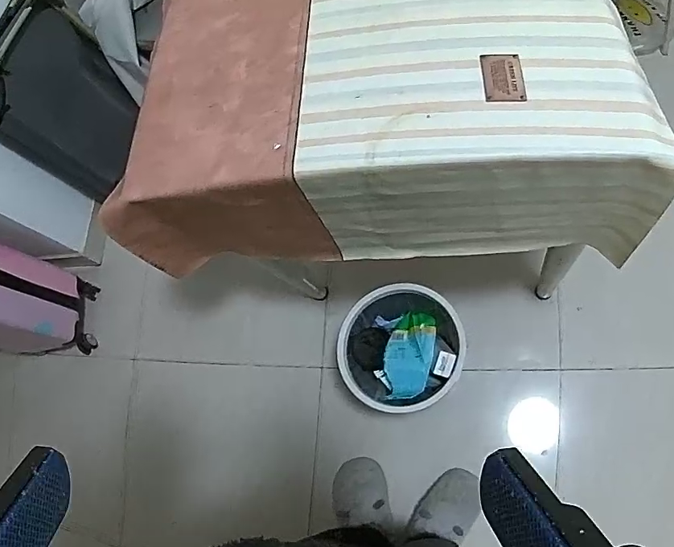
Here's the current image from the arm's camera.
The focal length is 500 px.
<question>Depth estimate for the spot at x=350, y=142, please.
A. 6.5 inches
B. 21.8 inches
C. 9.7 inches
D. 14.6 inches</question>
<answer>B. 21.8 inches</answer>
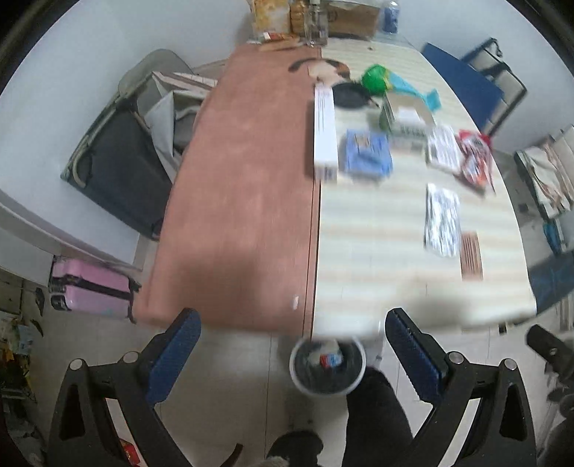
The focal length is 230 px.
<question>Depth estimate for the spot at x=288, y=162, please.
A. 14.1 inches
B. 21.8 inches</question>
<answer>A. 14.1 inches</answer>
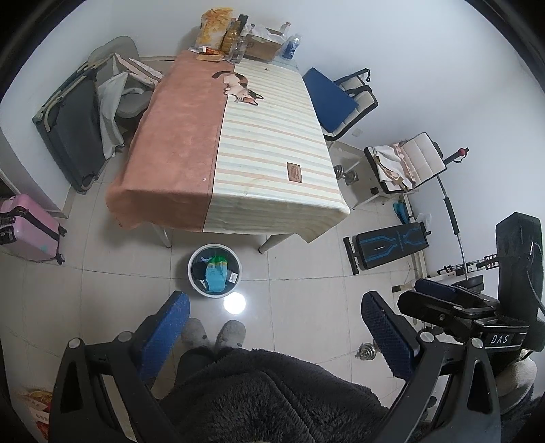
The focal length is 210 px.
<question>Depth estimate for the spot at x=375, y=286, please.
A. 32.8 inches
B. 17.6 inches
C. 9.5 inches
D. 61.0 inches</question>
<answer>D. 61.0 inches</answer>
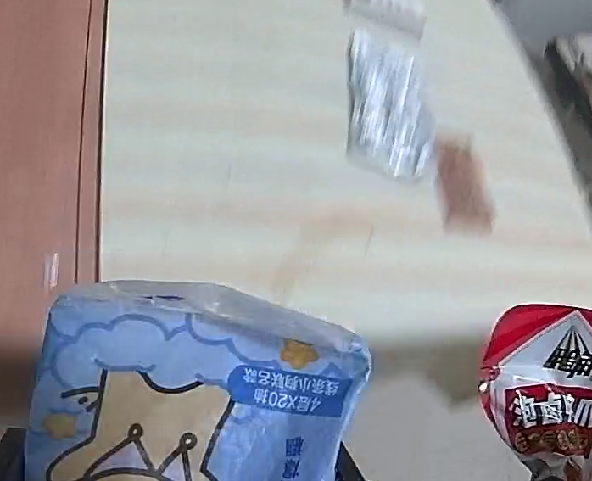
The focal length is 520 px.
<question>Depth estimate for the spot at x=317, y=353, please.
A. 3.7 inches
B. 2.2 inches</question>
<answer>A. 3.7 inches</answer>
